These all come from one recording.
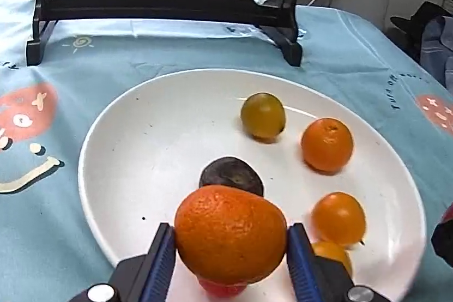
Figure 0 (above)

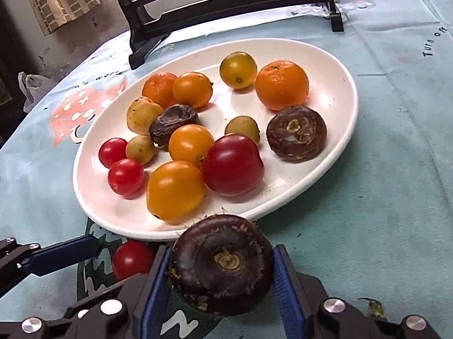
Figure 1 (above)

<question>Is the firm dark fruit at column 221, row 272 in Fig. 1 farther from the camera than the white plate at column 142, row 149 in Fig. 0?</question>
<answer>no</answer>
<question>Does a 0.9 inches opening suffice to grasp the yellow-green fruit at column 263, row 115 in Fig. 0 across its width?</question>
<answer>no</answer>
